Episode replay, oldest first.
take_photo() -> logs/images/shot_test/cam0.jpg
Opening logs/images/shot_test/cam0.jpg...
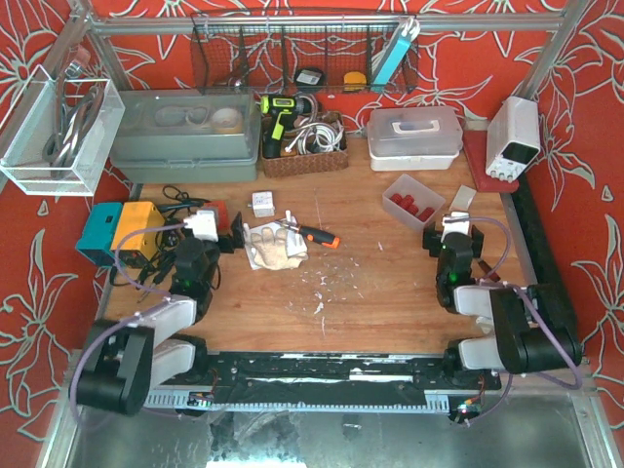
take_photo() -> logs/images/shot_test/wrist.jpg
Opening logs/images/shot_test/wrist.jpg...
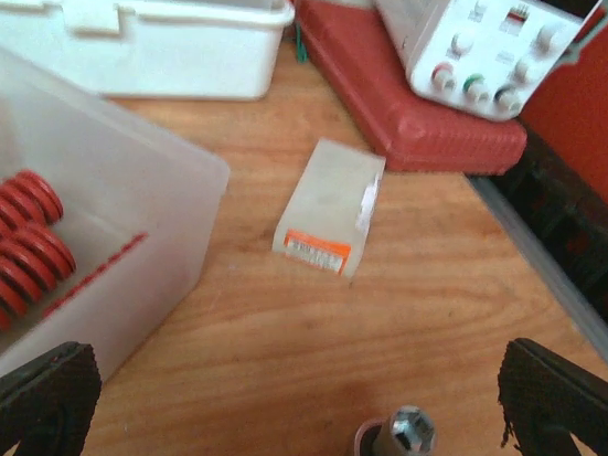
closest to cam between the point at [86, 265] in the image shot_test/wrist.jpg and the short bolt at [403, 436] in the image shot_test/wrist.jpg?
the short bolt at [403, 436] in the image shot_test/wrist.jpg
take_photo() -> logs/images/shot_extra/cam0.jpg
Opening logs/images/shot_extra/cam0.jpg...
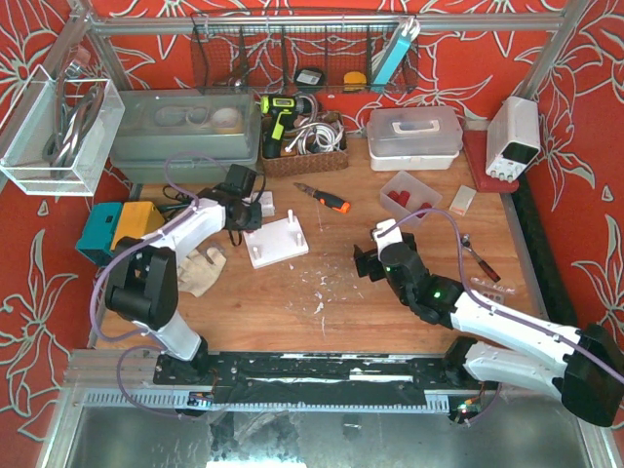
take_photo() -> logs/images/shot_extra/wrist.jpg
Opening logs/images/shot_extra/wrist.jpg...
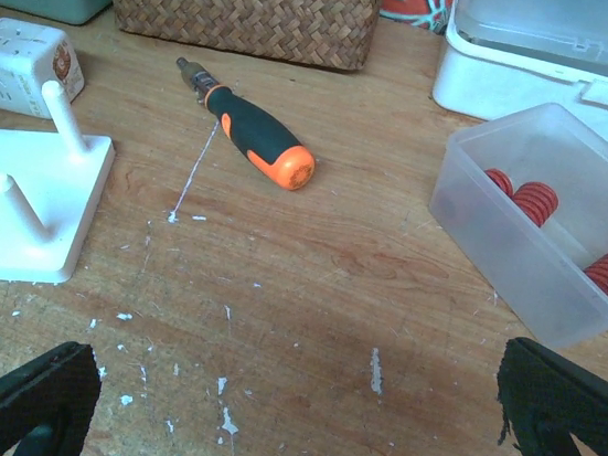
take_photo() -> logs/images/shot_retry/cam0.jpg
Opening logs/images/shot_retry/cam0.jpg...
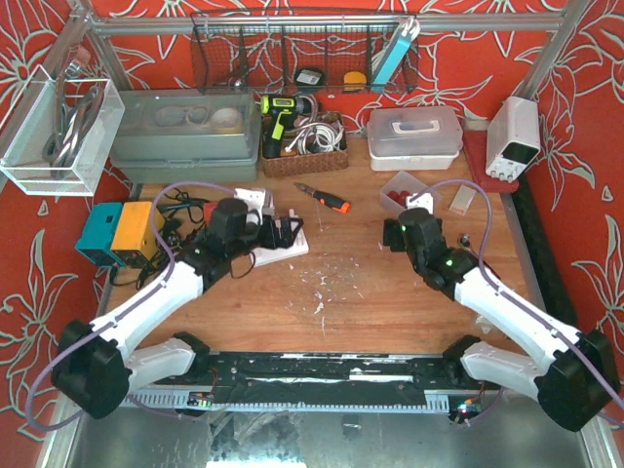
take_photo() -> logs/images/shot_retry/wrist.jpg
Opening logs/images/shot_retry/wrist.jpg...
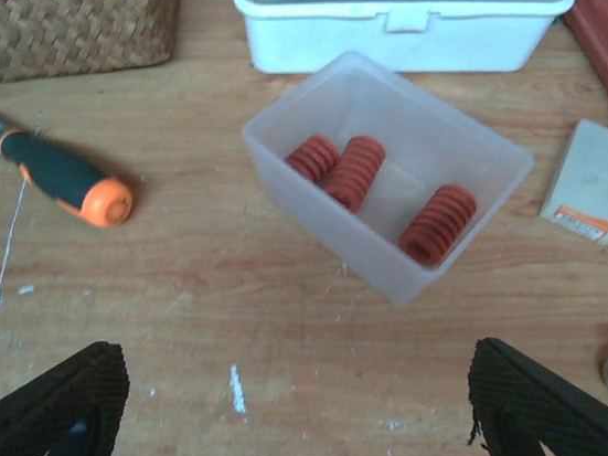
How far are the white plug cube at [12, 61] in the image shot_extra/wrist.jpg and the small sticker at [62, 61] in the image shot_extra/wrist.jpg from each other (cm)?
4.0 cm
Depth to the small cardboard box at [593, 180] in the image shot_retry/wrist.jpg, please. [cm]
31.2 cm
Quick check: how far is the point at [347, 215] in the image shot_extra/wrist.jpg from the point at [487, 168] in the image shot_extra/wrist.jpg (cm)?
11.6 cm
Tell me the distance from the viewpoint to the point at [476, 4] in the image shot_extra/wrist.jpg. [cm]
34.3 cm
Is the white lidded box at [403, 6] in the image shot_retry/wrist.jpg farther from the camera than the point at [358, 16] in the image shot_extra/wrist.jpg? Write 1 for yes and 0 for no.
0
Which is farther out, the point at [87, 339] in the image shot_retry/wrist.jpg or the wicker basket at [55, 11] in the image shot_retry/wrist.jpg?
the wicker basket at [55, 11] in the image shot_retry/wrist.jpg
